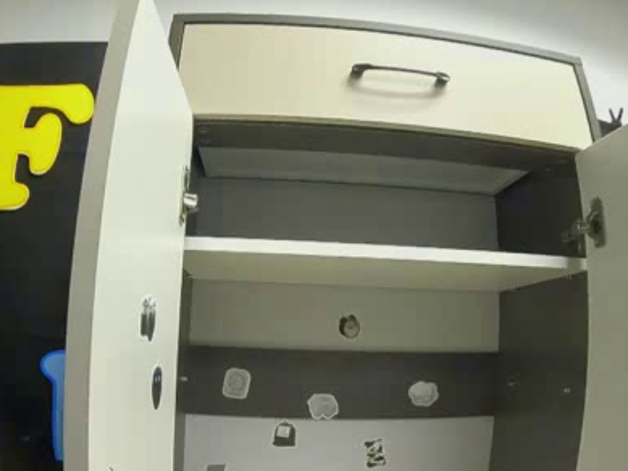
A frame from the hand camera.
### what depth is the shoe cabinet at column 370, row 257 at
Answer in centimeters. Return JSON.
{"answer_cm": 50.0}

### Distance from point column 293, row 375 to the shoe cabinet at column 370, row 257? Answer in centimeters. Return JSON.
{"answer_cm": 31.3}

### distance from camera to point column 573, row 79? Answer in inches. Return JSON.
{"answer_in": 24.4}

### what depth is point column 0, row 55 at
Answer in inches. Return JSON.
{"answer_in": 35.3}

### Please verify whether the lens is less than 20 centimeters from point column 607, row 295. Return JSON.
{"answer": false}

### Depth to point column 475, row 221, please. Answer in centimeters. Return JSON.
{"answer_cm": 85.1}

